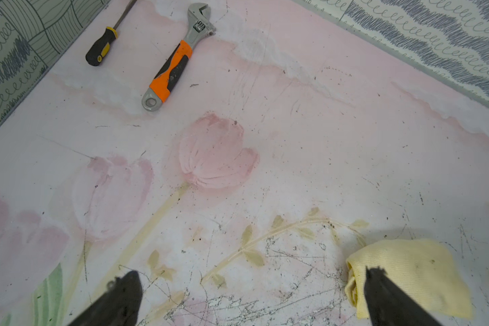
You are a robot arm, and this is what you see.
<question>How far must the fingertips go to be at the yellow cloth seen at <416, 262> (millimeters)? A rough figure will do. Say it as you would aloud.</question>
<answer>two hundred ninety-one millimetres</answer>
